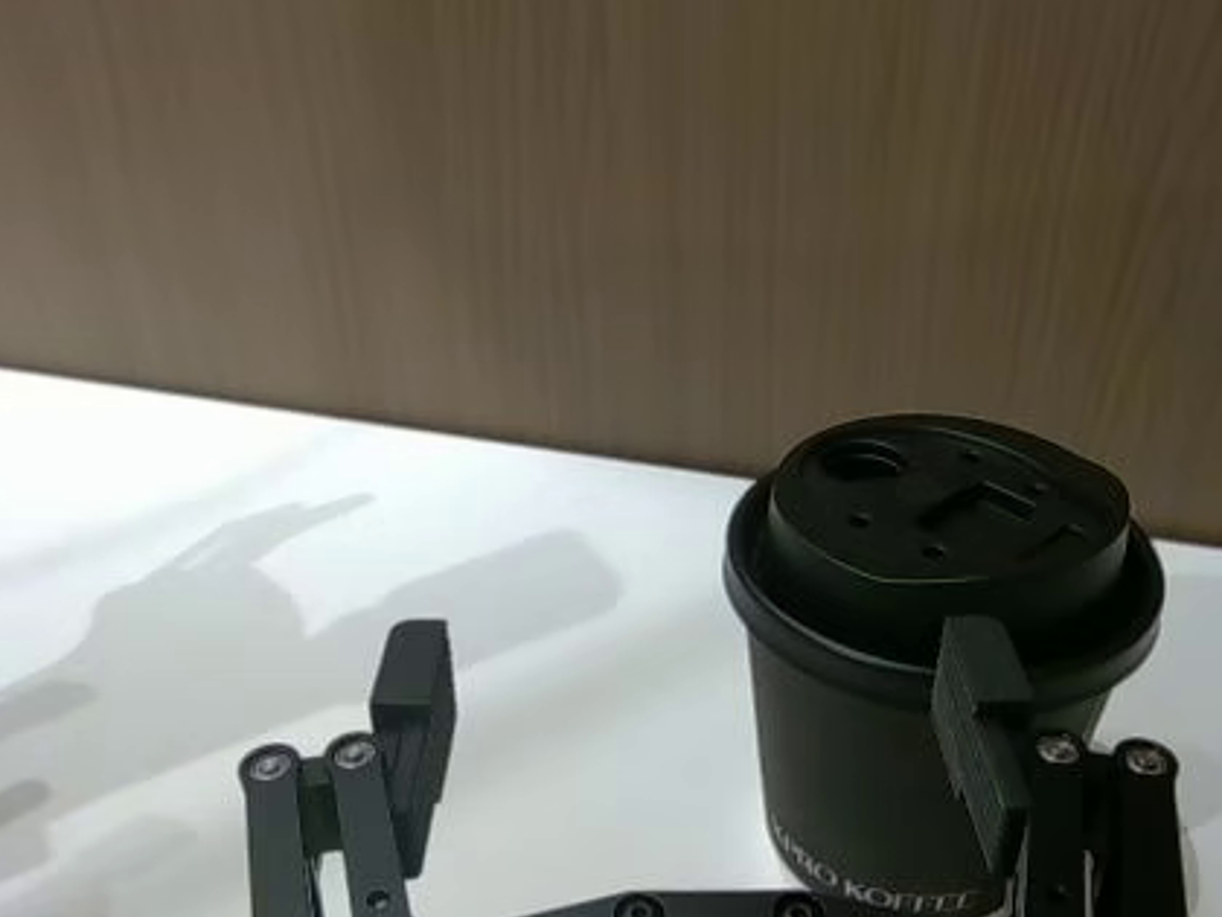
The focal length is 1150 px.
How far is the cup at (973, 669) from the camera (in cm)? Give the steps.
True size ≈ 6.8 cm
Opposite edges: (750, 636), (1109, 690)
Apparent size = √((1109 - 750)² + (690 - 636)²) = 363 px
Distance = focal length × true size / apparent size = 1150 × 6.8 / 363 = 21.5 cm
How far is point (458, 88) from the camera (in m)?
0.41
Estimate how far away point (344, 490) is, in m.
0.47
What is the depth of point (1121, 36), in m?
0.34
